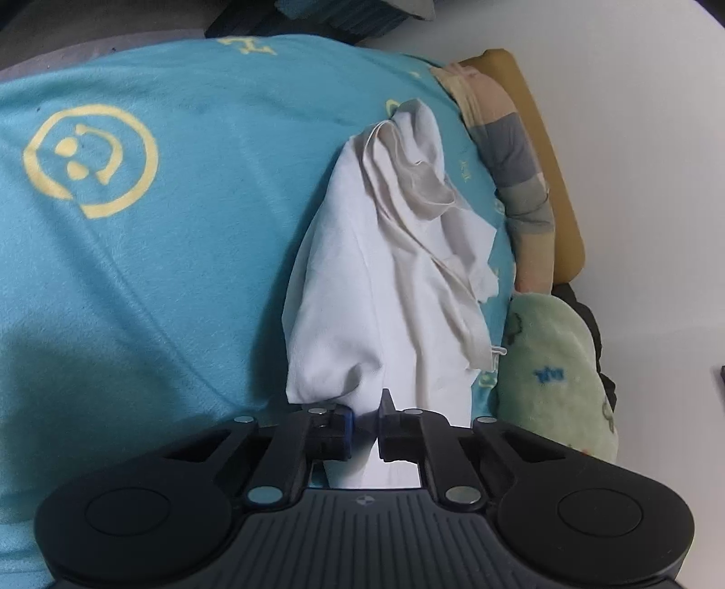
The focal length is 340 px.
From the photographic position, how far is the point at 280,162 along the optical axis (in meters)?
0.212

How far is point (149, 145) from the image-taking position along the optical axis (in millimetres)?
135

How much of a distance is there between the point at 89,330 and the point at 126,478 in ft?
0.281

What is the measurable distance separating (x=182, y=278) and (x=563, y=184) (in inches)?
46.04

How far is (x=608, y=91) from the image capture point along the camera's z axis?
2.336 feet

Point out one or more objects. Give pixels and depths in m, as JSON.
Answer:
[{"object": "teal bed", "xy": [158, 249], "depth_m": 0.139}, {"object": "white shirt", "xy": [385, 271], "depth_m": 0.256}]

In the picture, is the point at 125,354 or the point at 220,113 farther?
the point at 220,113

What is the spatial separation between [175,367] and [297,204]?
0.446 ft

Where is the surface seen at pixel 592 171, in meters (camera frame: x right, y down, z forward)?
(0.784, -0.497, 0.901)

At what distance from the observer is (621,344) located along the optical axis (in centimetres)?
111.6

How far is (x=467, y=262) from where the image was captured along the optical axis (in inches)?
13.97

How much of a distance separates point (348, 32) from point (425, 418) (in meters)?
1.085

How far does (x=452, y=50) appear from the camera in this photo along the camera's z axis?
0.871 metres

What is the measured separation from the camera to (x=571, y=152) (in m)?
0.904

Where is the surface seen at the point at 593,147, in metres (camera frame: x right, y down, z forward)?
(0.774, -0.569, 0.854)

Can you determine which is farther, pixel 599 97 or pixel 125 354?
pixel 599 97

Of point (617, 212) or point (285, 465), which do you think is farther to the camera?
point (617, 212)

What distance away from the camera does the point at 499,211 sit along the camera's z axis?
701mm
